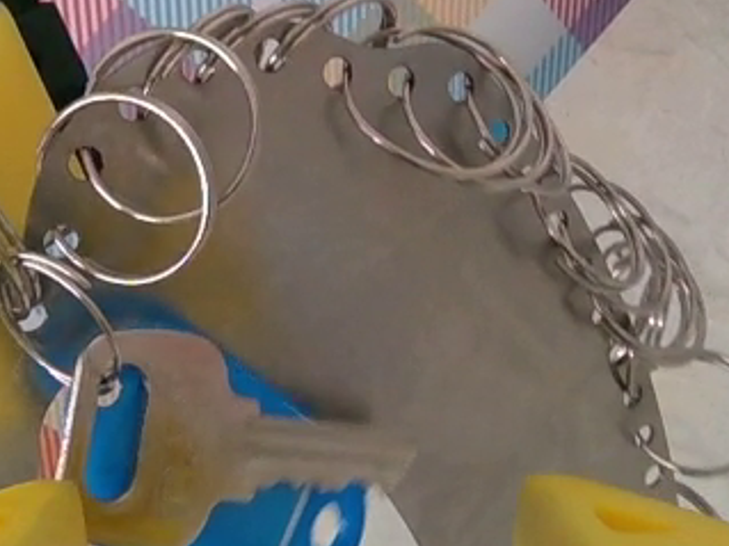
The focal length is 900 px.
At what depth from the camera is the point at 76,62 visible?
187mm

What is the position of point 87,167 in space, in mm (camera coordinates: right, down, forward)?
(-39, -15, 122)

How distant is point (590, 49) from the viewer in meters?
0.823

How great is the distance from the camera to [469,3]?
830 millimetres

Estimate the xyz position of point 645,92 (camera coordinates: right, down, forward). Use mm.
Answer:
(229, -149, 746)

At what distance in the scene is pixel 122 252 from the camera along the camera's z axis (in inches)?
5.04

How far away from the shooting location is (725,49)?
71.1 centimetres

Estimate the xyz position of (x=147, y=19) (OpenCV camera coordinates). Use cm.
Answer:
(-17.9, -20.9, 71.3)

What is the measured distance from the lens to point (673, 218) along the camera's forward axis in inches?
25.90

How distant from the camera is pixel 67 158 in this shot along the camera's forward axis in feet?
0.395

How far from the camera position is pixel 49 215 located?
118 mm

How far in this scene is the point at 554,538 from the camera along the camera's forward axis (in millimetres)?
85
